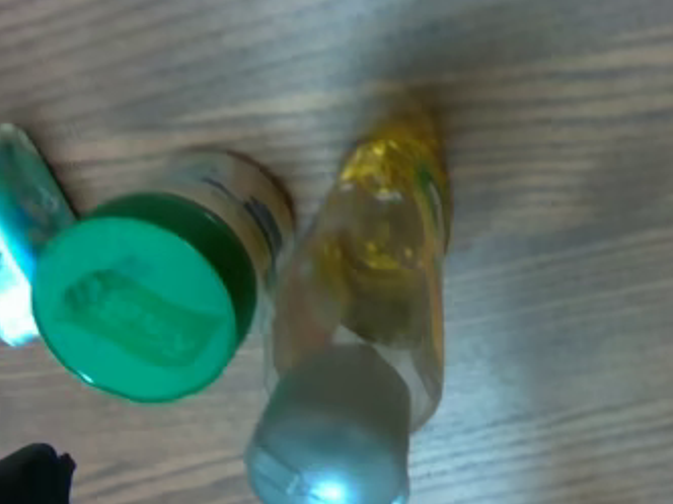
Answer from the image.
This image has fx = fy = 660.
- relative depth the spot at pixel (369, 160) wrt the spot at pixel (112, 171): -5 cm
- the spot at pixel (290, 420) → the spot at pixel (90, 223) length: 11 cm
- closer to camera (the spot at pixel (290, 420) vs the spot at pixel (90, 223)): The spot at pixel (290, 420)
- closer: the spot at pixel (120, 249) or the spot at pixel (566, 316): The spot at pixel (120, 249)
